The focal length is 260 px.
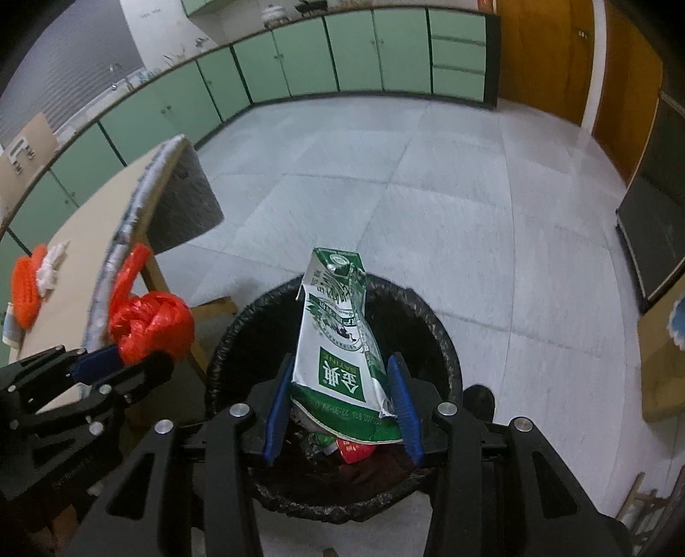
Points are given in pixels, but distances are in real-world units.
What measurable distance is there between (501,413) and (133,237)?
73.3 cm

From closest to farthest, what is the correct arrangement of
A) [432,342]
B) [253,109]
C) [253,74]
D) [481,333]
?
[432,342], [481,333], [253,74], [253,109]

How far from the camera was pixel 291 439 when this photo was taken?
1.261ft

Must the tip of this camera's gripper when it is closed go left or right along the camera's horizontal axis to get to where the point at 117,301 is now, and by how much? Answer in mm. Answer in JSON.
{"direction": "left", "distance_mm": 137}

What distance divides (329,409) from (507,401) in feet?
1.939

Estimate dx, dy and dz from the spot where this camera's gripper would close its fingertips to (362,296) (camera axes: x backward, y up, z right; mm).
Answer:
(-29, 33, 11)

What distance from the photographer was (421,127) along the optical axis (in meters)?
1.192

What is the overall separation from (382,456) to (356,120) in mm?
1622

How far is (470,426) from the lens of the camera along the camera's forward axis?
0.066 m

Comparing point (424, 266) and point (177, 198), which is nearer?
point (177, 198)

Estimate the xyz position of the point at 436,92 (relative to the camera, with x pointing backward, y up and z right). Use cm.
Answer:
(-135.2, 138.2, 65.7)

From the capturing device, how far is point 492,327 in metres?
0.590

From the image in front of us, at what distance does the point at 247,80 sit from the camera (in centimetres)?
169.6

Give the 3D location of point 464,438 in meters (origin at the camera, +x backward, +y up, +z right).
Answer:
(-0.062, -0.043, 0.035)

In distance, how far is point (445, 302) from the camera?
2.129 feet

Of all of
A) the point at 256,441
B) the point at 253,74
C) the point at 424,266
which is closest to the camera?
the point at 256,441

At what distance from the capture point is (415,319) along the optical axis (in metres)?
0.333

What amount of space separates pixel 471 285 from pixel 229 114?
232.4 cm

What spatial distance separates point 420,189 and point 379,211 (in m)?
0.197

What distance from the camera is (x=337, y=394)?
0.102 metres

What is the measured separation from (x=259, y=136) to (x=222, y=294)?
125.0 cm

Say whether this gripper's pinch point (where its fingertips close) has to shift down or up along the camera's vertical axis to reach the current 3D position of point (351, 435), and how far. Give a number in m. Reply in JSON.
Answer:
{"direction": "down", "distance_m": 0.024}

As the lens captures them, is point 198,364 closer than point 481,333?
Yes

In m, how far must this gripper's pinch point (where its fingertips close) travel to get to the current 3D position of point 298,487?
0.258

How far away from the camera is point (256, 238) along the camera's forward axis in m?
0.896

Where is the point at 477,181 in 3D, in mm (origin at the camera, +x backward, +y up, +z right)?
(-886, 436, 538)

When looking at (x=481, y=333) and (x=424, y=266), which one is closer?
(x=481, y=333)
